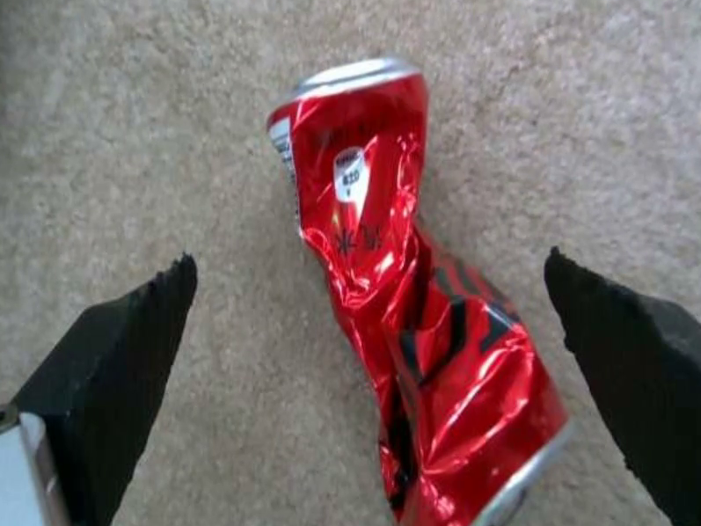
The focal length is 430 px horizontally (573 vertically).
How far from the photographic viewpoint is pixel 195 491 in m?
0.157

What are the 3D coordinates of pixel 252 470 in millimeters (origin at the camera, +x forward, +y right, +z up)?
(157, -36, -58)

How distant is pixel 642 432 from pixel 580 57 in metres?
0.129

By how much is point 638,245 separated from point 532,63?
6.7 centimetres

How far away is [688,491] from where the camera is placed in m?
0.079

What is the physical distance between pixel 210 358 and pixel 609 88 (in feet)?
0.583

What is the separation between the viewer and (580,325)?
108mm

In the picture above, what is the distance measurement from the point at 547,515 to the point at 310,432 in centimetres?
8.4

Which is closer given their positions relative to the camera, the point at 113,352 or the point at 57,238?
the point at 113,352

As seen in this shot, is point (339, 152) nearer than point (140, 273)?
Yes

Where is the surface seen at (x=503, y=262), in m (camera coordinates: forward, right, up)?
(0.161, 0.057, 0.000)

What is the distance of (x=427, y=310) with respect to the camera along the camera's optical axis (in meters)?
0.121

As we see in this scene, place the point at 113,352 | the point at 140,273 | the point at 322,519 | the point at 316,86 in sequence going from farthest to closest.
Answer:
the point at 140,273 → the point at 322,519 → the point at 316,86 → the point at 113,352

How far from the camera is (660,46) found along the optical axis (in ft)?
0.577

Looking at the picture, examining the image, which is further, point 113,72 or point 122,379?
point 113,72

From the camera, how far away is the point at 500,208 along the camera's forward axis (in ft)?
0.545

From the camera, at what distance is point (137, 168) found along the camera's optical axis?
0.619 ft

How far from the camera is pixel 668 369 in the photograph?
83 millimetres

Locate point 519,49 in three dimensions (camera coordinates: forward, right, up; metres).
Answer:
(0.180, 0.070, 0.066)

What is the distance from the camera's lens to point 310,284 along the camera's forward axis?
17.0 centimetres

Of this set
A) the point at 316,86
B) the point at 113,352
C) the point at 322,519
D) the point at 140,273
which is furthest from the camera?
the point at 140,273

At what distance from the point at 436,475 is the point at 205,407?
0.098 m

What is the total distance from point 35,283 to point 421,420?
0.563ft
